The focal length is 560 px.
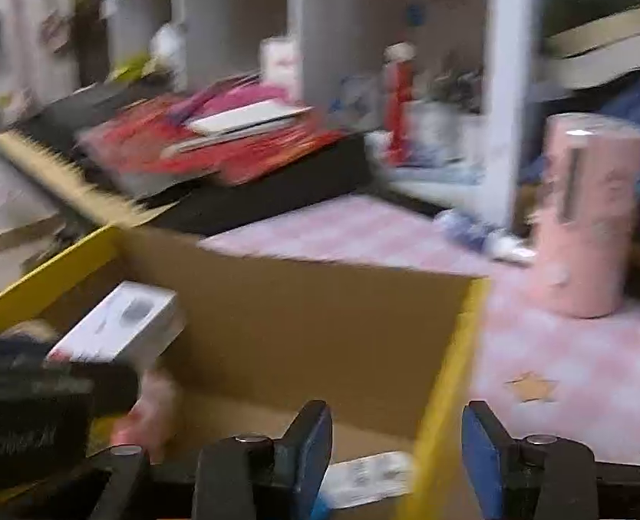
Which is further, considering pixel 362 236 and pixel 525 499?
pixel 362 236

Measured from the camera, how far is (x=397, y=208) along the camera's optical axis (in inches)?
28.62

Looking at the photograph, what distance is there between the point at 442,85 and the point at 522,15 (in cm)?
35.9

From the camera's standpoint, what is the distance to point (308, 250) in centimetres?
61.4

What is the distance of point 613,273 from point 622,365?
90mm

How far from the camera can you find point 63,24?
2.335m

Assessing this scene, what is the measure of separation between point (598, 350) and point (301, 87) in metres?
0.648

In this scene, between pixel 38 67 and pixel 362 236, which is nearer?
pixel 362 236

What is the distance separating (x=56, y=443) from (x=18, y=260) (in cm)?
268.9

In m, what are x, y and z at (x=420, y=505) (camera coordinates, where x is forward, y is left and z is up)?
(0.164, -0.030, -0.076)

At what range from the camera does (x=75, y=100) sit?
127.6cm

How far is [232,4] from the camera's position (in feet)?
3.891

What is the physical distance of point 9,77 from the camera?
7.466 ft

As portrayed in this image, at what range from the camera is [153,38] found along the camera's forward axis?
144.0 centimetres

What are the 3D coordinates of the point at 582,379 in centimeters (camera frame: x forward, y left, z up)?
(39.2, -19.5, -9.0)

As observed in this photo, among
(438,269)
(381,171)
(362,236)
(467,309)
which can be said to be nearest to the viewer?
(467,309)

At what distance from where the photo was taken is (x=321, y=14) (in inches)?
34.57

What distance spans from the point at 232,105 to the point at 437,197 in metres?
0.365

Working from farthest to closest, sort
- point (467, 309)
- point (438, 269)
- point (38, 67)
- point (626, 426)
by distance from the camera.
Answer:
1. point (38, 67)
2. point (438, 269)
3. point (626, 426)
4. point (467, 309)

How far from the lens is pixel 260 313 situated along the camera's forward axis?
0.346 m

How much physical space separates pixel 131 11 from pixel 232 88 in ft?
2.243

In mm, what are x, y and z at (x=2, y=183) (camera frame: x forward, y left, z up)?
(2410, 1514, 367)

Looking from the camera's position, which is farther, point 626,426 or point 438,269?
point 438,269
